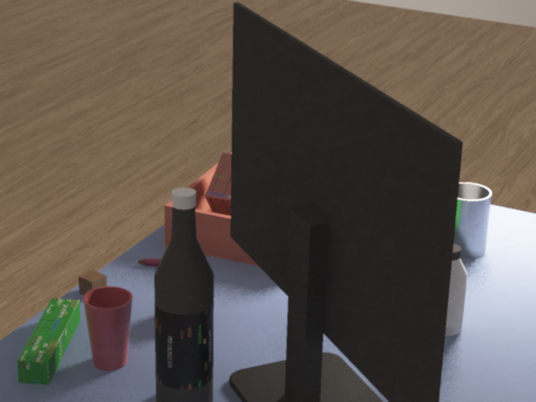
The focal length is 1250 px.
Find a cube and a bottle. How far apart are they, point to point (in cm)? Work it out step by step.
Cube: pixel (91, 281), depth ≈ 190.2 cm
Bottle: pixel (183, 311), depth ≈ 156.5 cm
Gap in the image plane ≈ 16.4 cm
Depth gap = 190.2 − 156.5 = 33.7 cm
Distance = √(gap in the image plane² + depth gap²) = √(16.4² + 33.7²) = 37.5 cm
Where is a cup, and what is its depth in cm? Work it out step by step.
Position in the image: (108, 326)
Opposite edges: (107, 286), (107, 370)
Size in pixels = 370 − 286 = 84 px
Actual size ≈ 11.5 cm
Distance from the camera = focal length × actual size / size in pixels = 1250 × 11.5 / 84 = 171.1 cm
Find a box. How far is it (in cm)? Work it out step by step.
Position in the image: (48, 342)
Opposite edges: (33, 333), (66, 349)
Size in pixels = √((66 − 33)² + (349 − 333)²) = 37 px
Actual size ≈ 5.2 cm
Distance from the camera = focal length × actual size / size in pixels = 1250 × 5.2 / 37 = 175.7 cm
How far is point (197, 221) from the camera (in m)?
2.048
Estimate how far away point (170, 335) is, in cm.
158.3
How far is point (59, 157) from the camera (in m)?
4.540
